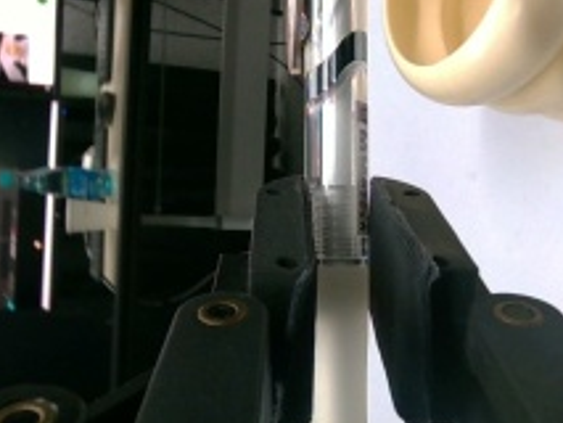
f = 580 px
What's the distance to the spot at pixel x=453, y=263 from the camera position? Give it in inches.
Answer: 3.0 in.
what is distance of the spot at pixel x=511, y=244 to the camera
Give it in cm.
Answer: 30.9 cm.
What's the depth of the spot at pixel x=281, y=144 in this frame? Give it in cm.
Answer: 213.3 cm.
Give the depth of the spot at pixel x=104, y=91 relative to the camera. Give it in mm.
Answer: 1218 mm.
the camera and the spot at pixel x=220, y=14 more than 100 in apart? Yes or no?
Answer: No.
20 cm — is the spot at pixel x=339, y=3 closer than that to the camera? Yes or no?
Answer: Yes.
